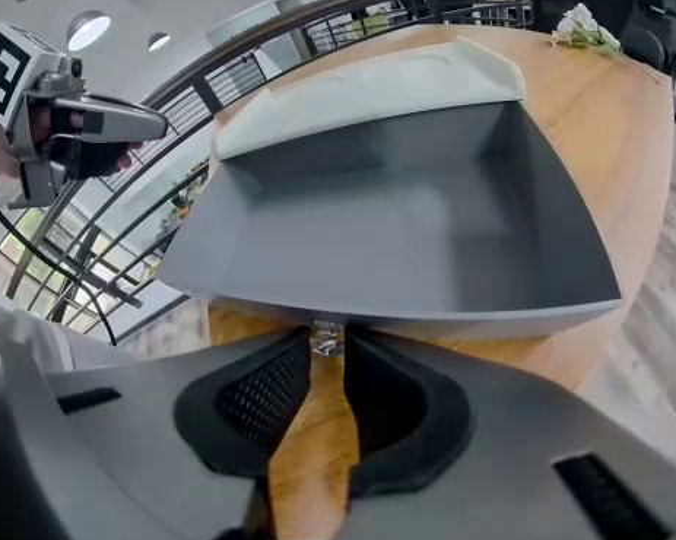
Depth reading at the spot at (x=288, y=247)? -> It's about 174 millimeters away.
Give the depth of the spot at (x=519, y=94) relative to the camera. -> The depth is 85 millimeters.
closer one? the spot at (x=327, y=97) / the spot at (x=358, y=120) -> The closer one is the spot at (x=358, y=120).
